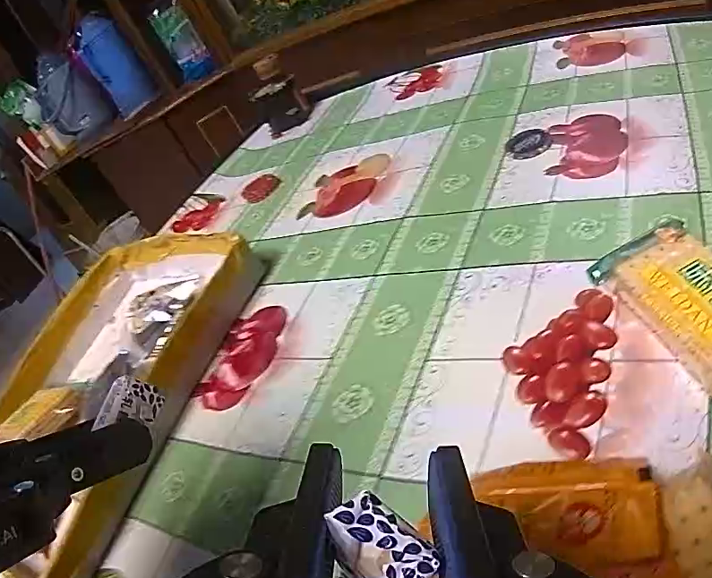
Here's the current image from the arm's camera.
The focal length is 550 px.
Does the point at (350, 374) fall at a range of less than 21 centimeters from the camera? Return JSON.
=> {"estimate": false}
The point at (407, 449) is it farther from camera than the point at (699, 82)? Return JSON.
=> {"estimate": false}
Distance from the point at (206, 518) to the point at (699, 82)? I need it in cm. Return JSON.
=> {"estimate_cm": 46.8}
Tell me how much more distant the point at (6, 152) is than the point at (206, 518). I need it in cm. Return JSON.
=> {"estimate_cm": 173.2}
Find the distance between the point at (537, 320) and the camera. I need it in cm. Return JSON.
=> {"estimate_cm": 26.8}
